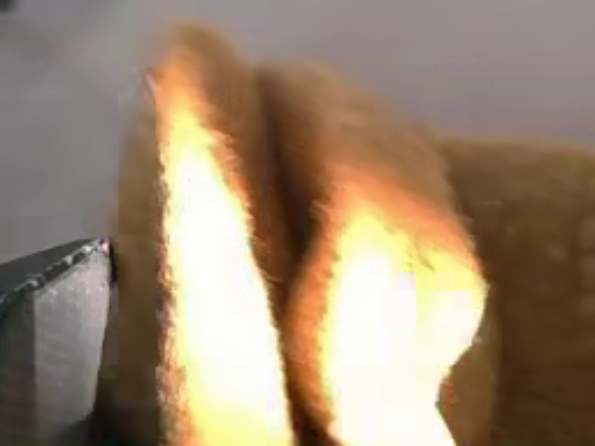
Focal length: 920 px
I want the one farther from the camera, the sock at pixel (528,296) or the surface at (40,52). The surface at (40,52).
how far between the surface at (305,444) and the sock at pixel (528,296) 0.034 m.
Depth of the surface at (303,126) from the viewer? 0.107 m.
